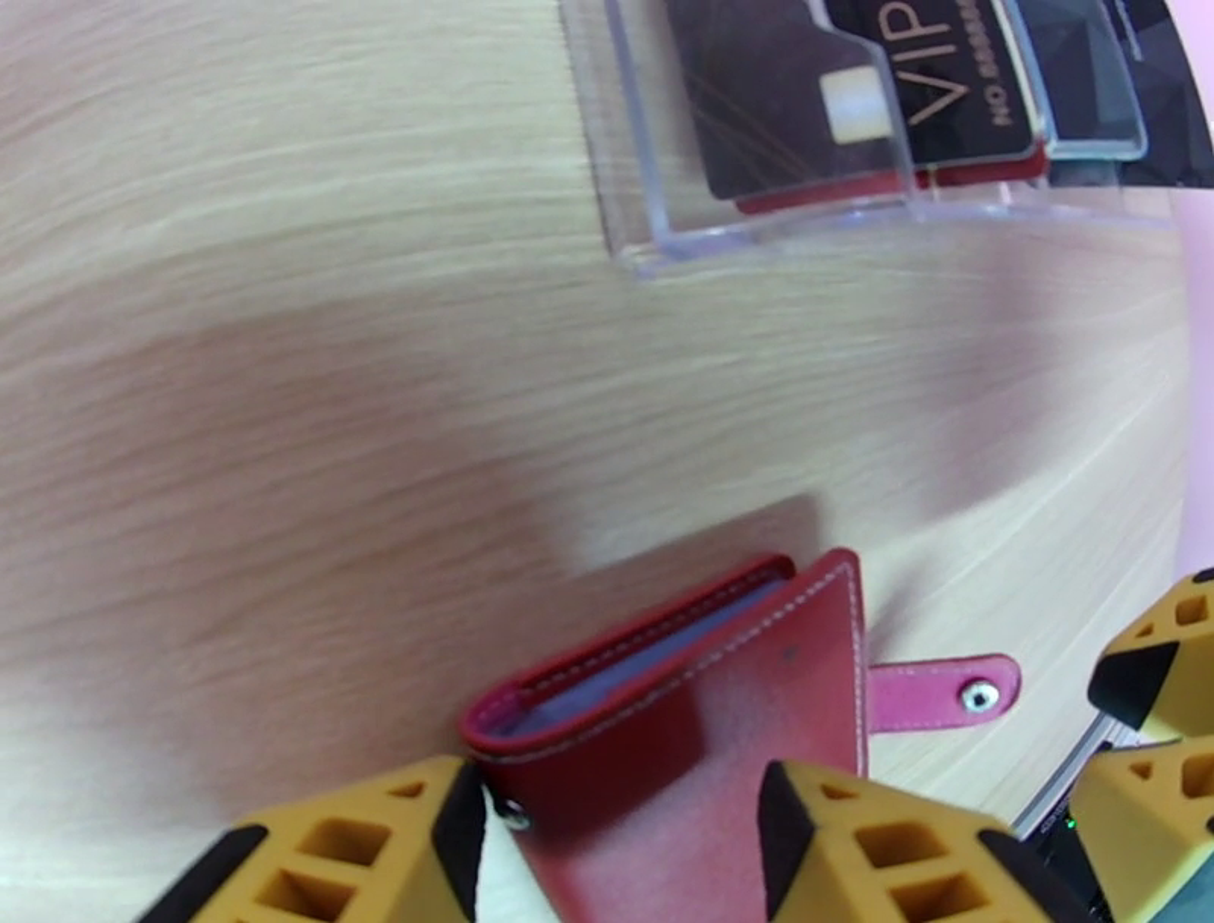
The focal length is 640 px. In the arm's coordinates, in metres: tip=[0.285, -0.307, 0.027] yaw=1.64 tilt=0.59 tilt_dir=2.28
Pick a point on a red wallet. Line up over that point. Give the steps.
Red wallet: at (625, 752)
Where the gripper would land: (616, 777)
Error right in the picture ~ 0.002 m
Error up in the picture ~ 0.005 m
Picture right, in the arm's axes = (cos(yaw), sin(yaw)) = (cos(1.64), sin(1.64)) = (-0.069, 0.998)
Picture up, in the arm's axes = (-sin(yaw), cos(yaw)) = (-0.998, -0.069)
Move = error right * picture right + error up * picture up = 0.002 * (-0.069, 0.998) + 0.005 * (-0.998, -0.069) = (-0.005, 0.002) m
New position = tip + move = (0.285, -0.307) + (-0.005, 0.002) = (0.280, -0.305) m
Length of the move = sqrt((-0.005)**2 + 0.002**2) = 0.005 m
Already lined up (within 0.02 m)? 0.005 < 0.02, so yes
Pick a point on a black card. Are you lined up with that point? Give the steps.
Black card: at (962, 100)
Where the gripper would land: (616, 777)
Error right in the picture ~ 0.033 m
Error up in the picture ~ 0.102 m
Picture right, in the arm's axes = (cos(yaw), sin(yaw)) = (cos(1.64), sin(1.64)) = (-0.069, 0.998)
Picture up, in the arm's axes = (-sin(yaw), cos(yaw)) = (-0.998, -0.069)
Move = error right * picture right + error up * picture up = 0.033 * (-0.069, 0.998) + 0.102 * (-0.998, -0.069) = (-0.104, 0.026) m
New position = tip + move = (0.285, -0.307) + (-0.104, 0.026) = (0.181, -0.281) m
Length of the move = sqrt((-0.104)**2 + 0.026**2) = 0.107 m
Lined up (within 0.02 m)? 0.107 >= 0.02, so no
